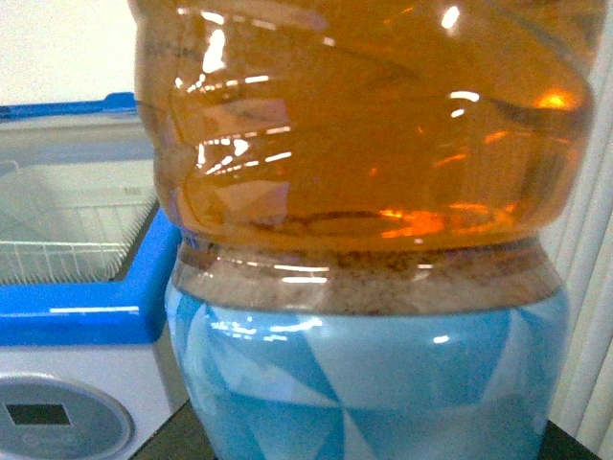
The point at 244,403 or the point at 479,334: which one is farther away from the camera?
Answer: The point at 479,334
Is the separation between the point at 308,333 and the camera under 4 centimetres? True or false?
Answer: False
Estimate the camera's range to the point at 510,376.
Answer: 8.6 centimetres
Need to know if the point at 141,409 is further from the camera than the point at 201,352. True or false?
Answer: True
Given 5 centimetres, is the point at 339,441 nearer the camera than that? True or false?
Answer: False
